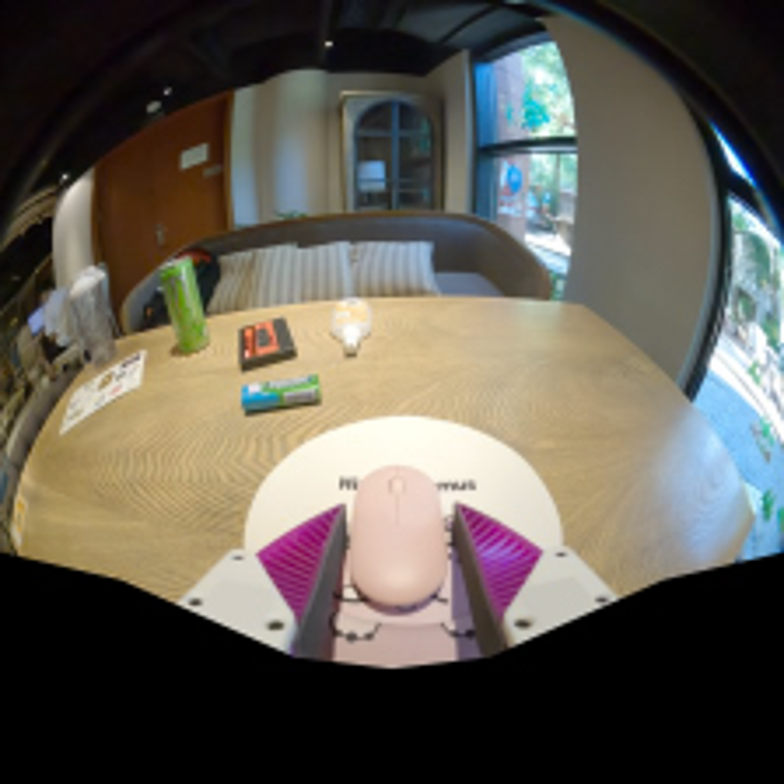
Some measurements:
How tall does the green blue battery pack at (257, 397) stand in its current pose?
0.023 m.
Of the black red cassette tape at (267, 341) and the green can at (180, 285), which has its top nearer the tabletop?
The black red cassette tape.
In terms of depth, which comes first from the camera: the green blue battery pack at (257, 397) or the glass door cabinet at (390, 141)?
The green blue battery pack.
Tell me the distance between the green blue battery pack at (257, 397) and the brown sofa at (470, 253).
1.296 m.
